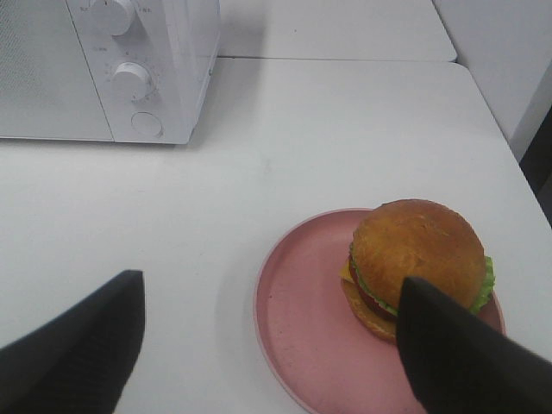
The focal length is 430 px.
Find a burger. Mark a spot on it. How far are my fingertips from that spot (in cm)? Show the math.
Where the fingertips would meet: pixel (277, 303), depth ≈ 12.0 cm
Burger: pixel (418, 266), depth ≈ 30.8 cm
Ahead = object depth − fingertip depth = 30.8 − 12.0 = 18.8 cm
Right of the fingertips ≈ 10.1 cm
Down from the fingertips ≈ 2.2 cm
Straight-line distance = √(ahead² + right² + down²) = √(18.8² + 10.1² + 2.2²) = 21.5 cm
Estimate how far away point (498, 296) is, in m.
0.391
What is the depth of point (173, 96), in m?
0.480
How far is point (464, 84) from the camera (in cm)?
62.9
